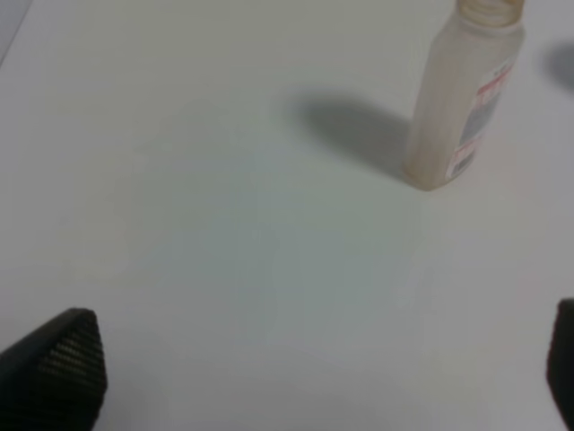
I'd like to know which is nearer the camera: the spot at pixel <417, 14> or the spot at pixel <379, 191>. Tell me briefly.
Going with the spot at pixel <379, 191>.

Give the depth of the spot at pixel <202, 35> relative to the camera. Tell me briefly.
21.2 inches from the camera.

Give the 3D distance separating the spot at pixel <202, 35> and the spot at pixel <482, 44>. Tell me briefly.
I get 12.0 inches.

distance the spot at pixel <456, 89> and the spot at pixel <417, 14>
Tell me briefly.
It comes to 10.3 inches.

